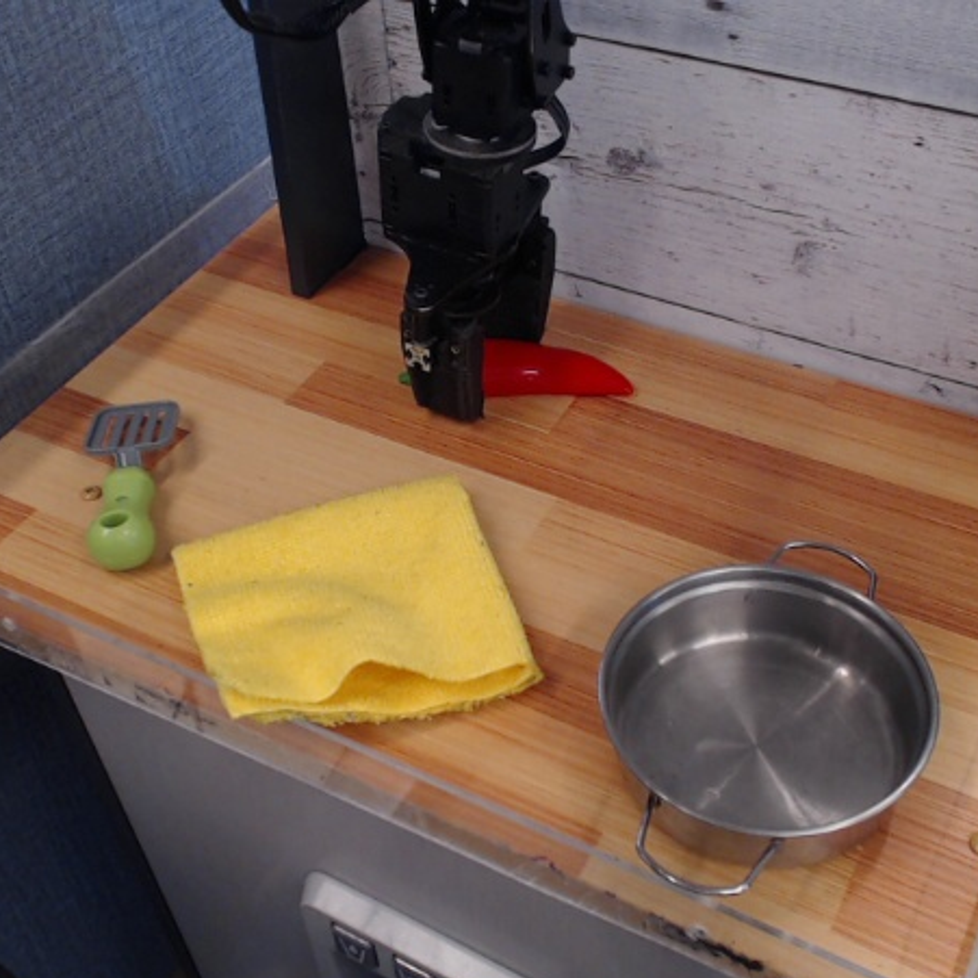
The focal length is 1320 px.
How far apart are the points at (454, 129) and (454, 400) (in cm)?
10.4
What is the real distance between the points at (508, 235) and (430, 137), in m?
0.049
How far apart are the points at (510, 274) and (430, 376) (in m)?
0.053
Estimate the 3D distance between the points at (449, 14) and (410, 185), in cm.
6.0
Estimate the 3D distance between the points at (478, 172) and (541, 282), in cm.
7.8
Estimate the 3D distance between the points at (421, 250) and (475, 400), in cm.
6.0
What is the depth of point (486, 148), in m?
0.448
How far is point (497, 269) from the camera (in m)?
0.509
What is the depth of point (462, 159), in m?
0.450
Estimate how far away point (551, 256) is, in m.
0.528
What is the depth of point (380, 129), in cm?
46.6
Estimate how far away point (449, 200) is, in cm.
47.1
